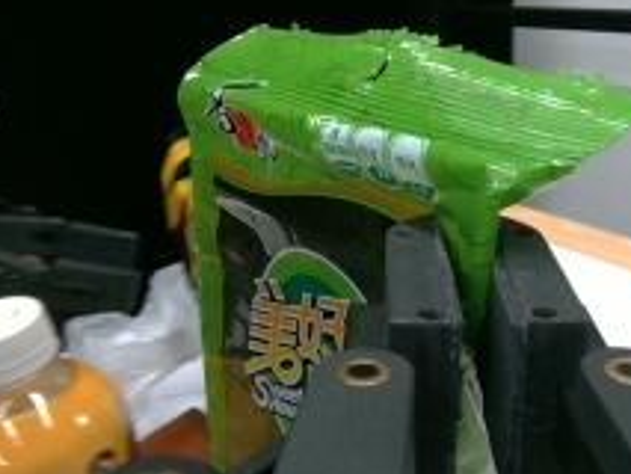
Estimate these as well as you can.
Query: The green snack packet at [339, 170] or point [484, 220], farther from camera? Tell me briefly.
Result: The more distant is the green snack packet at [339, 170].
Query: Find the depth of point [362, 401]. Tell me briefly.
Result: 67 mm, roughly.
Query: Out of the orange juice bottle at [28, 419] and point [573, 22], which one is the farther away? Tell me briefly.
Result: Point [573, 22], I'd say.
